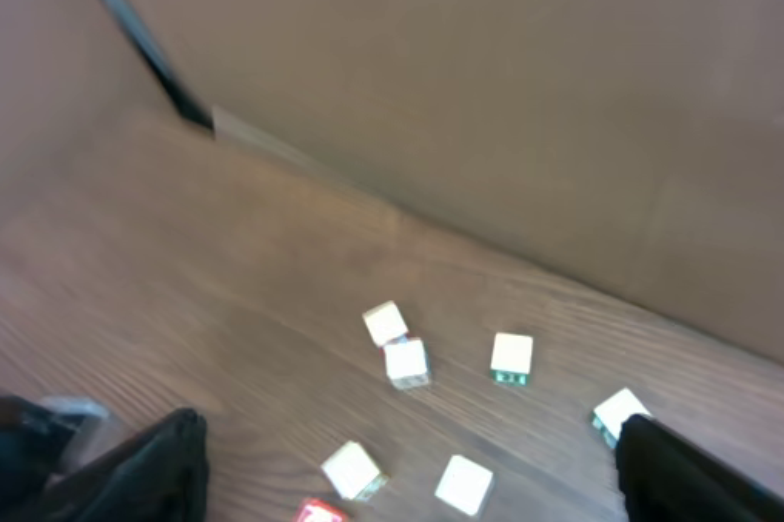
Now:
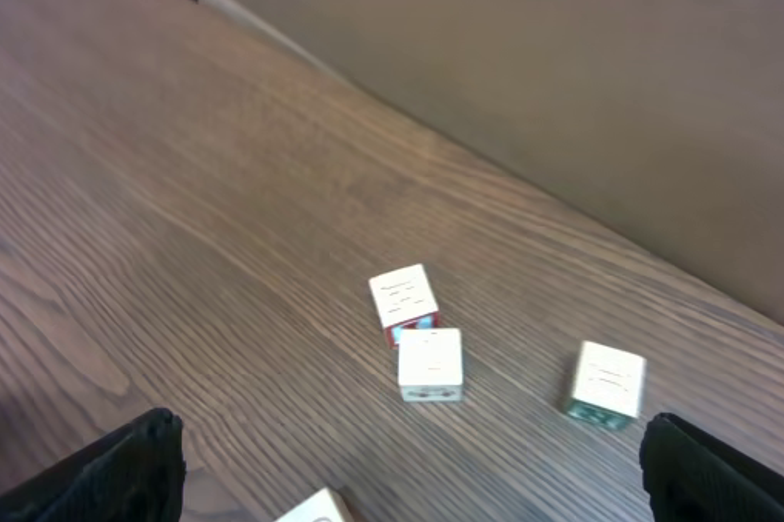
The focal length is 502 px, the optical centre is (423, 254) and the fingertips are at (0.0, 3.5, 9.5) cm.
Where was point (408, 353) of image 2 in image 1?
[391, 358]
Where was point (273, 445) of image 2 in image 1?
[322, 429]
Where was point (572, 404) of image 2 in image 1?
[494, 373]
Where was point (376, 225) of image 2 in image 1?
[365, 281]
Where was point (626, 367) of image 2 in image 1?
[522, 344]
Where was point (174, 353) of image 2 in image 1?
[250, 384]
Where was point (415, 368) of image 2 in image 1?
[397, 366]
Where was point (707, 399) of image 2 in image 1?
[583, 358]
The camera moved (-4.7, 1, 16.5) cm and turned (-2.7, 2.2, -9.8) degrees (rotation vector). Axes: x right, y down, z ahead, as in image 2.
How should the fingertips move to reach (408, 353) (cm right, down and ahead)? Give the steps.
Same point in image 1: (391, 358)
Lens distortion: small
Corrected for the turn = (391, 358) rotated by (2.7, -2.2, 9.8) degrees = (357, 325)
Disparity in x = 357 - 408 = -51 px
Pixels from centre = 357 - 423 = -66 px
Depth = (focal length · move right - pixels from centre · move ahead) / disparity = (502 · (-4.7) - (-66) · 16.5) / (-51) = (-2359.4 - (-1089)) / (-51) = -1270.4 / (-51) = 24.9 cm
Right of the camera = (x - centre x) · depth / focal length = (408 - 423) · 24.9 / 502 = -0.7 cm
Down from the camera = (y - centre y) · depth / focal length = (353 - 254) · 24.9 / 502 = 4.9 cm
Offset = (right, down, depth) - fingertips = (-0.7, 4.9, 24.9) - (0.0, 3.5, 9.5) = (-0.7, 1.4, 15.4) cm
Is that point where the fingertips would close? no
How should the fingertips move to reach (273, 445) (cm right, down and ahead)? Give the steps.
Same point in image 1: (322, 429)
Lens distortion: small
Corrected for the turn = (322, 429) rotated by (2.7, -2.2, 9.8) degrees = (277, 383)
Disparity in y = 383 - 445 = -62 px
Pixels from centre = 383 - 254 = 129 px
Depth = (focal length · move down - pixels from centre · move ahead) / disparity = (502 · 1 - 129 · 16.5) / (-62) = (502 - 2128.5) / (-62) = -1626.5 / (-62) = 26.2 cm
Right of the camera = (x - centre x) · depth / focal length = (273 - 423) · 26.2 / 502 = -7.8 cm
Down from the camera = (y - centre y) · depth / focal length = (445 - 254) · 26.2 / 502 = 10.0 cm
Offset = (right, down, depth) - fingertips = (-7.8, 10.0, 26.2) - (0.0, 3.5, 9.5) = (-7.8, 6.5, 16.7) cm
Is that point where the fingertips would close? no
